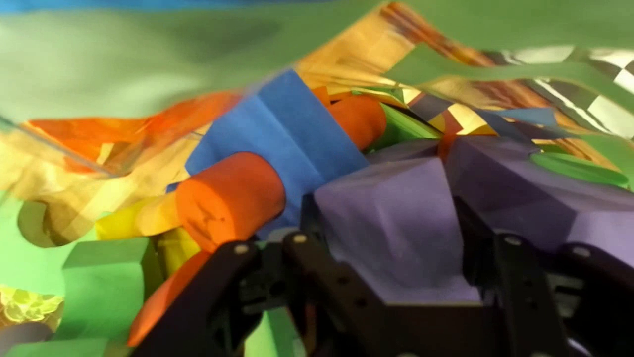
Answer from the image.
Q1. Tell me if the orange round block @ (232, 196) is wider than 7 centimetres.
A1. no

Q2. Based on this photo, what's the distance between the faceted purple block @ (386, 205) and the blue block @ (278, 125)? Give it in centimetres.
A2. around 6.8 centimetres

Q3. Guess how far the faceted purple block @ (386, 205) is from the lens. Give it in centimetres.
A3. around 13.0 centimetres

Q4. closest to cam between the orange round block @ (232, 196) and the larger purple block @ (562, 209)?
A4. the larger purple block

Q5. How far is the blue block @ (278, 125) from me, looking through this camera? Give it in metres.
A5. around 0.170 metres

